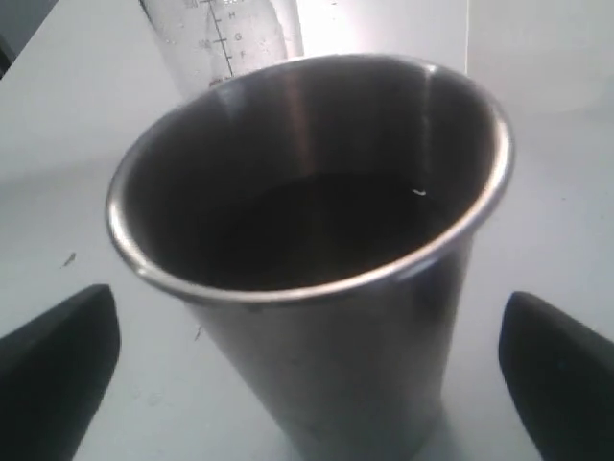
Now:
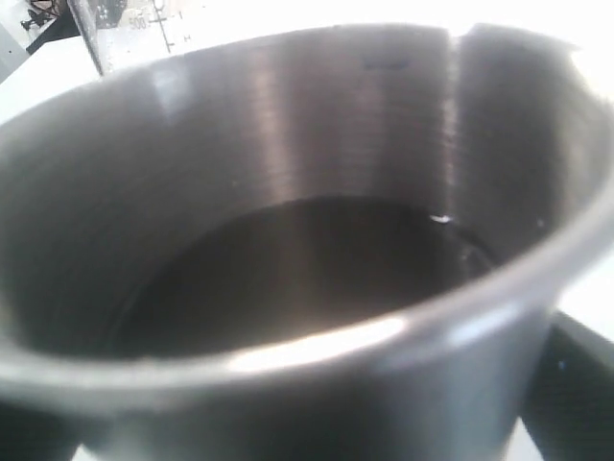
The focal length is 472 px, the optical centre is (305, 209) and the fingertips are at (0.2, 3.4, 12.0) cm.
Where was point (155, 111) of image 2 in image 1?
[223, 117]
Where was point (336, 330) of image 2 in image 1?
[345, 278]
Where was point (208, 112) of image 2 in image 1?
[255, 117]
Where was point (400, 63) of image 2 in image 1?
[388, 85]
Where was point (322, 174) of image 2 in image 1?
[338, 158]
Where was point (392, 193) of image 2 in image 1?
[384, 169]
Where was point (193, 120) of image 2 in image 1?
[247, 121]
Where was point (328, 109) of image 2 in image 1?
[343, 114]
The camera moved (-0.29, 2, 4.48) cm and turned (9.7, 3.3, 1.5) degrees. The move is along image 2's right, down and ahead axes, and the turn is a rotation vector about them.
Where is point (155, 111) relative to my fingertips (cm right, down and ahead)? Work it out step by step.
Match in image 1: (223, 117)
Lens distortion: small
Corrected for the turn = (223, 117) rotated by (-9.7, -3.3, -1.5) degrees = (195, 200)
Disparity in y = 200 − 111 = 89 px
Pixels from centre = 200 − 209 = -9 px
Depth = (focal length × move down − pixels from centre × move ahead) ÷ disparity = (472 × 2 − (-9) × 4.48) ÷ 89 = (944 − (-40.32)) ÷ 89 = 984.32 ÷ 89 = 11.1 cm
Right of the camera = (x − centre x) × depth ÷ focal length = (155 − 305) × 11.1 ÷ 472 = -3.5 cm
Down from the camera = (y − centre y) × depth ÷ focal length = (111 − 209) × 11.1 ÷ 472 = -2.3 cm
Offset = (right, down, depth) − fingertips = (-3.5, -2.3, 11.1) − (0.2, 3.4, 12.0) = (-3.7, -5.7, -0.9) cm
Between the fingers? no
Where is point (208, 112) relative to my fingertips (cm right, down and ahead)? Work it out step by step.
Match in image 1: (255, 117)
Lens distortion: small
Corrected for the turn = (255, 117) rotated by (-9.7, -3.3, -1.5) degrees = (227, 199)
Disparity in y = 199 − 112 = 87 px
Pixels from centre = 199 − 209 = -10 px
Depth = (focal length × move down − pixels from centre × move ahead) ÷ disparity = (472 × 2 − (-10) × 4.48) ÷ 87 = (944 − (-44.8)) ÷ 87 = 988.8 ÷ 87 = 11.4 cm
Right of the camera = (x − centre x) × depth ÷ focal length = (208 − 305) × 11.4 ÷ 472 = -2.3 cm
Down from the camera = (y − centre y) × depth ÷ focal length = (112 − 209) × 11.4 ÷ 472 = -2.3 cm
Offset = (right, down, depth) − fingertips = (-2.3, -2.3, 11.4) − (0.2, 3.4, 12.0) = (-2.5, -5.7, -0.6) cm
Between the fingers? no
